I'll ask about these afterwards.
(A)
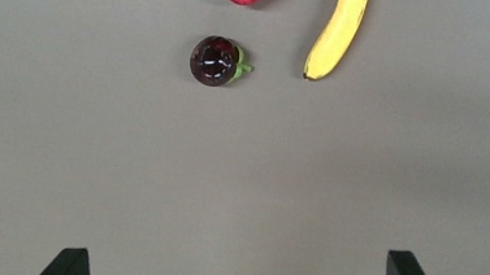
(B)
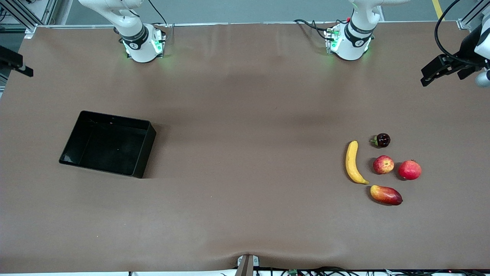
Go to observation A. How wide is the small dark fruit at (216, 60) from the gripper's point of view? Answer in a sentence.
The span of the small dark fruit at (216, 60) from edge to edge is 6.8 centimeters.
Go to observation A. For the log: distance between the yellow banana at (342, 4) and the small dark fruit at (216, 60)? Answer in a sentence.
As the crow flies, the yellow banana at (342, 4) to the small dark fruit at (216, 60) is 16.3 centimeters.
